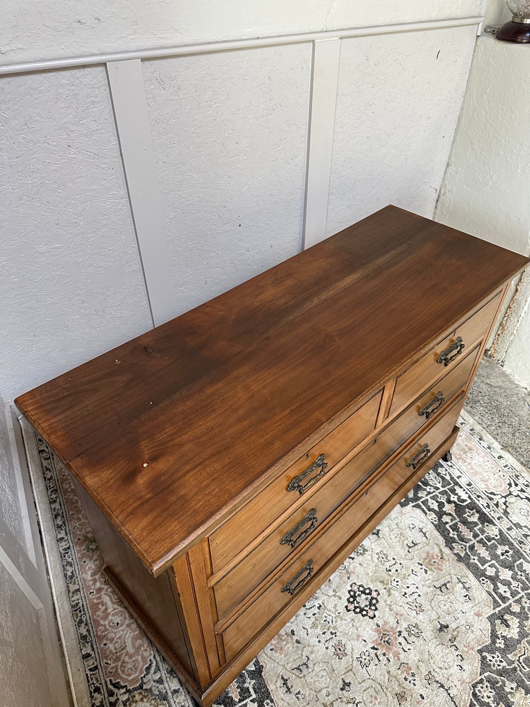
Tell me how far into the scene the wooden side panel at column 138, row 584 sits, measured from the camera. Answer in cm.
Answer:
138.9 centimetres
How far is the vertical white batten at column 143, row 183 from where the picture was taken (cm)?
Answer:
153.9 centimetres
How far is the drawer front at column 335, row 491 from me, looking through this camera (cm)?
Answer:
143.8 centimetres
